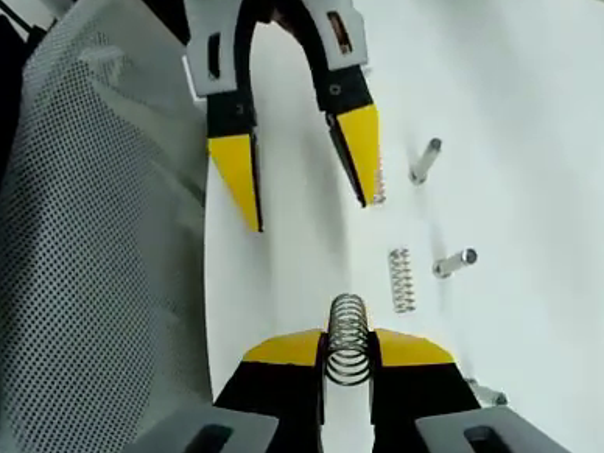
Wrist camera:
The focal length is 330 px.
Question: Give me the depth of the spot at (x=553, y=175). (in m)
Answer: ~0.272 m

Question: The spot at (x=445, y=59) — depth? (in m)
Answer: ~0.322 m

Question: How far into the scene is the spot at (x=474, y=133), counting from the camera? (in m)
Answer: ~0.291 m

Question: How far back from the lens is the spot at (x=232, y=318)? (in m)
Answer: ~0.258 m

